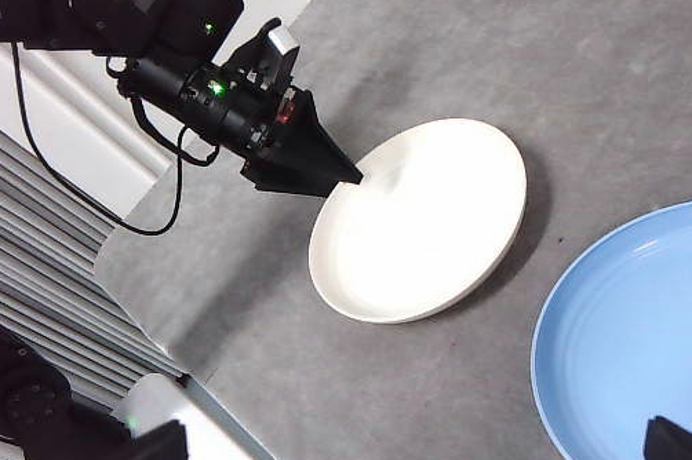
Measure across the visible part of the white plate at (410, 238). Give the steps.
Real size ≈ 19.4 cm
Edges: (334, 307), (506, 136)
Size in pixels = √((506 − 334)² + (307 − 136)²) = 243 px
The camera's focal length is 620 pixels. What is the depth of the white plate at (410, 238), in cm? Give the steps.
Depth = focal length × real size ÷ size in pixels = 620 × 19.4 ÷ 243 = 49.5 cm
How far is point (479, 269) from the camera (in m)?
0.464
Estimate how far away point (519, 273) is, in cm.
45.8
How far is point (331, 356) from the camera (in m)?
0.508
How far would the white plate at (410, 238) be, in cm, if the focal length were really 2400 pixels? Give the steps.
Depth = focal length × real size ÷ size in pixels = 2400 × 19.4 ÷ 243 = 191.6 cm
